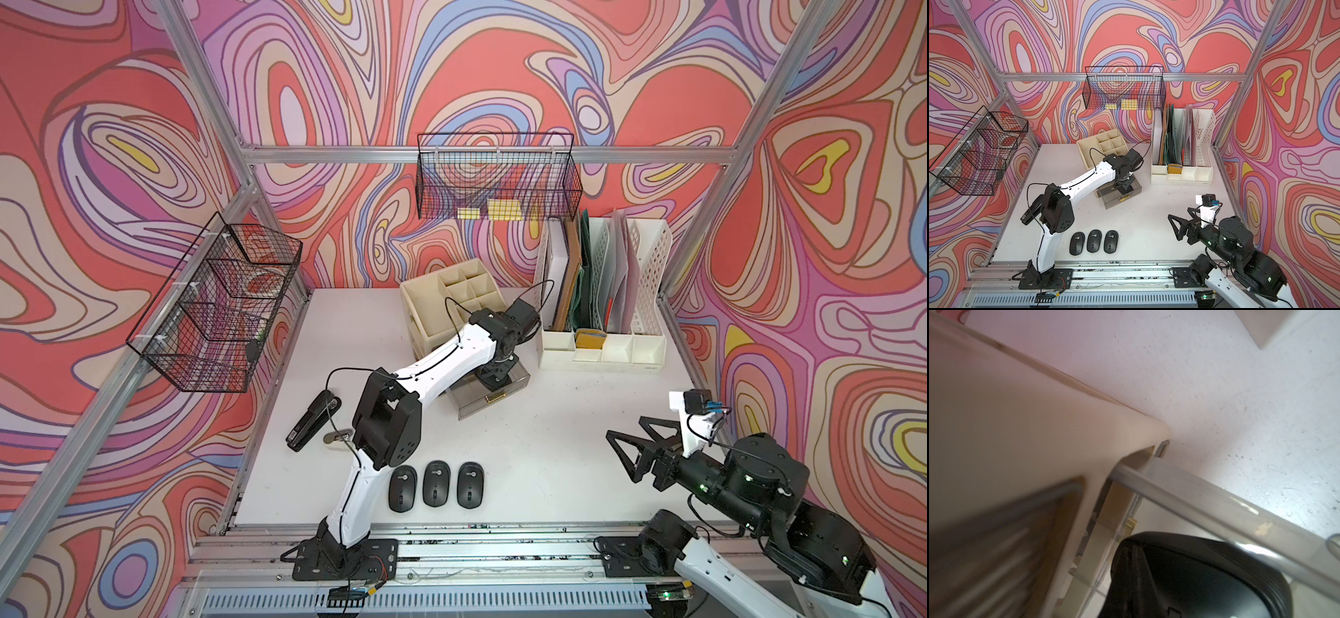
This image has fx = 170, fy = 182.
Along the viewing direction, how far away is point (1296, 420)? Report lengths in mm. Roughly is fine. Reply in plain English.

Its depth is about 160 millimeters.

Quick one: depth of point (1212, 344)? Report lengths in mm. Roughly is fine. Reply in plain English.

Approximately 169 millimeters.

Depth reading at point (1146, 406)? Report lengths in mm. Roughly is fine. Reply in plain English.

Looks like 196 millimeters.

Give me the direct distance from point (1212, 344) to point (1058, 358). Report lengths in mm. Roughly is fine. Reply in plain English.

Approximately 184 millimeters.

